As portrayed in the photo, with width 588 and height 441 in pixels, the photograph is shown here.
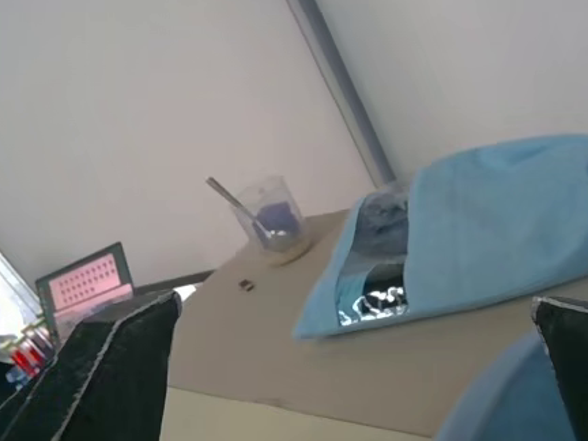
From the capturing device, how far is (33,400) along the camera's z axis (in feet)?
0.20

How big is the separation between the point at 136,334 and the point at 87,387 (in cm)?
1.4

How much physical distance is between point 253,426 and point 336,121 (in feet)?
2.16

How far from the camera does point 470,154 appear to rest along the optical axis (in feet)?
2.03

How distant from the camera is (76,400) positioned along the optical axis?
61 millimetres

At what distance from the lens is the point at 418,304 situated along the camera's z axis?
492 millimetres

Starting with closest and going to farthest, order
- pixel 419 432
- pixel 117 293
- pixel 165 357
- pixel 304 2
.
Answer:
pixel 165 357 < pixel 419 432 < pixel 304 2 < pixel 117 293

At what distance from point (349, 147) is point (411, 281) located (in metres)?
0.57

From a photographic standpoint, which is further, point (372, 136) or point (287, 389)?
point (372, 136)

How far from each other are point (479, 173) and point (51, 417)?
576mm

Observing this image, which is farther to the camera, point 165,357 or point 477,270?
point 477,270

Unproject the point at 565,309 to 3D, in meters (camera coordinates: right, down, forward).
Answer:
(0.047, 0.015, 0.090)

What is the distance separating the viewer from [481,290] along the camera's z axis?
46.3 cm

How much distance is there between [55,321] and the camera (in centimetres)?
135.2

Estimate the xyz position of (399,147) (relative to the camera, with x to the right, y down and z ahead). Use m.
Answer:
(0.200, -0.137, 1.023)

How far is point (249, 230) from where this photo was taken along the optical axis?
80.7 cm

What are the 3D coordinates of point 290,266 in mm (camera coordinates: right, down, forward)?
(-5, 67, 786)

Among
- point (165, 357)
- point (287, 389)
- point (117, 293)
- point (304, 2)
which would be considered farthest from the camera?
point (117, 293)

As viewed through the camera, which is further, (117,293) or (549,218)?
(117,293)

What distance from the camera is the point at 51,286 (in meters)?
1.36

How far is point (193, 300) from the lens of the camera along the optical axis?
2.792 ft

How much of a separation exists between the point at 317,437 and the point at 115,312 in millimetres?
402

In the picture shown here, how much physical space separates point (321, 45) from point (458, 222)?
528 mm
